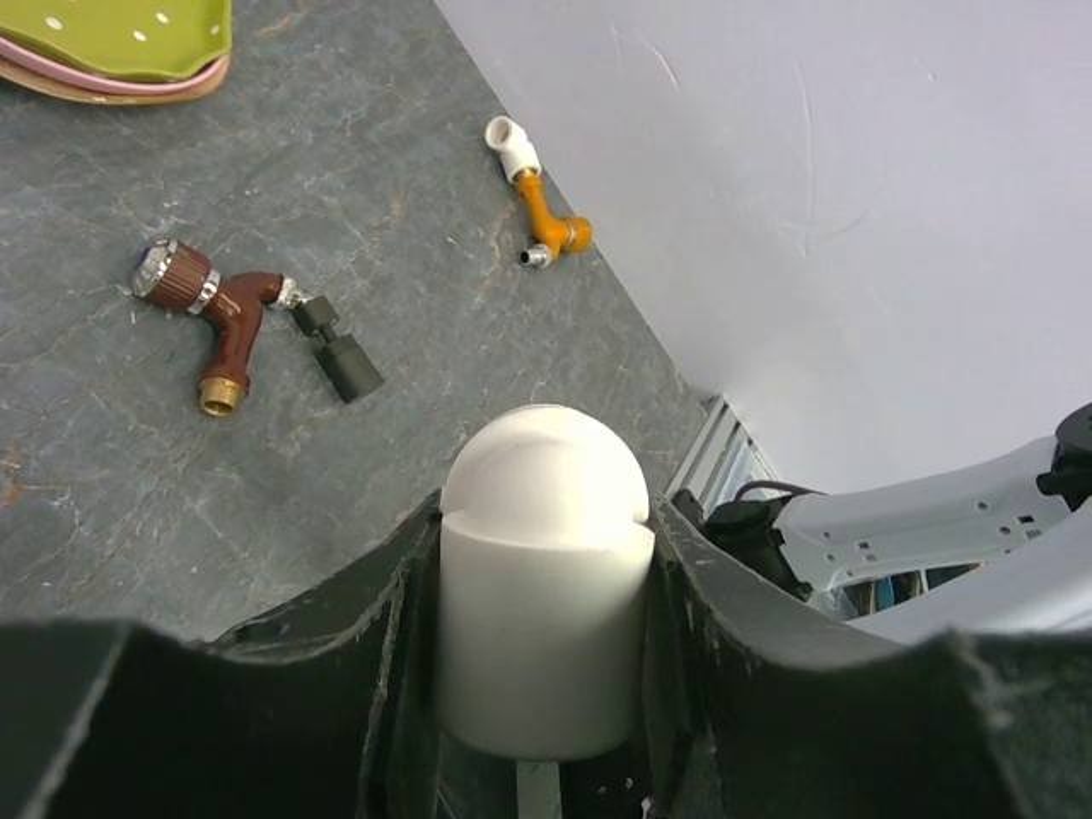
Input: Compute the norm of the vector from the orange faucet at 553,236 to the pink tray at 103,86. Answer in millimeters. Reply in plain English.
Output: It comes to 403 millimetres.
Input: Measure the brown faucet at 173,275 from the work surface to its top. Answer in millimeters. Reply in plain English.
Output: It's 38 millimetres tall.
